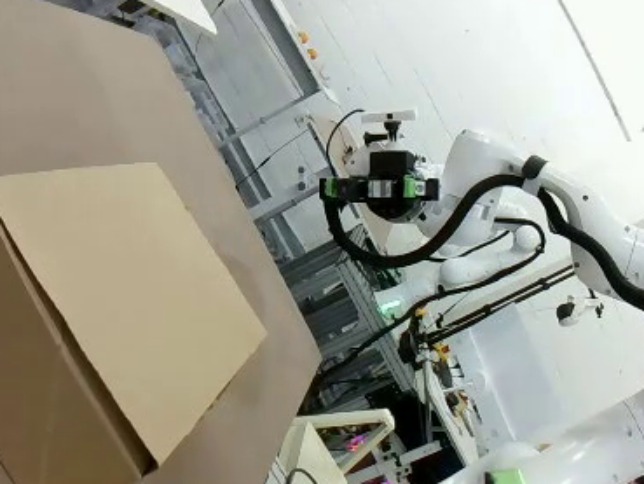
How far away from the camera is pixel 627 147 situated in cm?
381.6

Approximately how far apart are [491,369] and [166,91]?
6.792 ft

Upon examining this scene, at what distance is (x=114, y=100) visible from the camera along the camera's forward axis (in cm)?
72.0

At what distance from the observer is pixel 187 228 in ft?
1.687

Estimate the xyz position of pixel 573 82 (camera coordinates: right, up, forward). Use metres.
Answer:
(1.620, 1.060, 3.826)

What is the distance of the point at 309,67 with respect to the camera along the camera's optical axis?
3254 mm

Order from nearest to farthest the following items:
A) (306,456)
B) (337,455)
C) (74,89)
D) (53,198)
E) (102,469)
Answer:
(102,469), (53,198), (74,89), (306,456), (337,455)

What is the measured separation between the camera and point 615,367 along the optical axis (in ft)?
10.256

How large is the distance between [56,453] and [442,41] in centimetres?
397.2

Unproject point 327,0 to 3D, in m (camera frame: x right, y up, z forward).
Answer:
(0.041, 1.579, 3.951)

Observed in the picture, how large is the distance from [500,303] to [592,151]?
63.88 inches

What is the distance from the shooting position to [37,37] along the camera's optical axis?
60.1 cm

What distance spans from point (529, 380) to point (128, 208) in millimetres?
2351

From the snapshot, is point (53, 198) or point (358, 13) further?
point (358, 13)

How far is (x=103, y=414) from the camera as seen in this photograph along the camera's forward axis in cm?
30.7

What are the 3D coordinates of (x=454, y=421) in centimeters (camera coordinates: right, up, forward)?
(54.8, -72.6, 248.1)

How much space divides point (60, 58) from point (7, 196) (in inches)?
15.08

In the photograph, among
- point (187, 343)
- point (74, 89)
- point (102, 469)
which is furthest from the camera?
point (74, 89)

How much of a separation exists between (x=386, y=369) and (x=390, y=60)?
7.157 ft

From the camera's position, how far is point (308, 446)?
132.5 centimetres

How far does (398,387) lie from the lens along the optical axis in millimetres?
2487

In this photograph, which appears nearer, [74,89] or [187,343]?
[187,343]

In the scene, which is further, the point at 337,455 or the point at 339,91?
the point at 339,91
